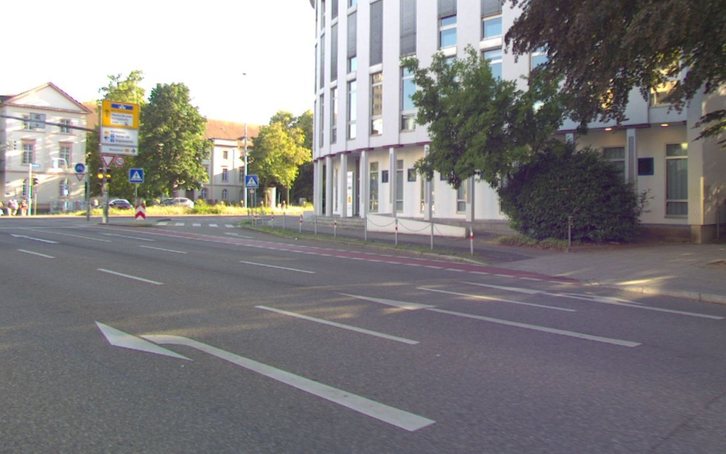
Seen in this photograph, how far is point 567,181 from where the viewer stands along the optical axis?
17.9 meters

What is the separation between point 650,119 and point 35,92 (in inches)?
2968

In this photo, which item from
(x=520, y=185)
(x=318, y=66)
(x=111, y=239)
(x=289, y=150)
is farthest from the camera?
(x=289, y=150)

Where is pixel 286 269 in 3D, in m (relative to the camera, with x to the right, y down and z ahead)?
(-1.58, 0.85, 12.64)

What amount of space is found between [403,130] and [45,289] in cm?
2100

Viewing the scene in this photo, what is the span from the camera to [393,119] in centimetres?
2882

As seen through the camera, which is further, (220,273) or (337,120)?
(337,120)

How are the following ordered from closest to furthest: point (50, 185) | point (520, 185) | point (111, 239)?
point (520, 185), point (111, 239), point (50, 185)

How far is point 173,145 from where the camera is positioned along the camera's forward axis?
245 ft

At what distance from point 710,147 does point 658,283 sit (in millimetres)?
10653

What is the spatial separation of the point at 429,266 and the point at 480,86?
6.65 metres

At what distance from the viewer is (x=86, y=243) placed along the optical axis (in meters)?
19.1

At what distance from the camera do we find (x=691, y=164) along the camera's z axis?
18321 mm

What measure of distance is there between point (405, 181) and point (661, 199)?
1285cm

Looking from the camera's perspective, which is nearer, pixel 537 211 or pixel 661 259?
pixel 661 259

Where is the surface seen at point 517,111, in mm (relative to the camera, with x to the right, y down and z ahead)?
(4865, -3518, 18065)

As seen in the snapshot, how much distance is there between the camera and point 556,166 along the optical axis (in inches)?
717

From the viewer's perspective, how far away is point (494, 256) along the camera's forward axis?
16.5 metres

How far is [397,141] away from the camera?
28685 millimetres

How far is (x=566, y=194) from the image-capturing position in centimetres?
1763

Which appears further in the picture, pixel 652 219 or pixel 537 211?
pixel 652 219

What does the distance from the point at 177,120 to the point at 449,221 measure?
58505 mm

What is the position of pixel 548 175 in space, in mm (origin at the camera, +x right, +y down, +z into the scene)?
(5894, -1561, 18232)
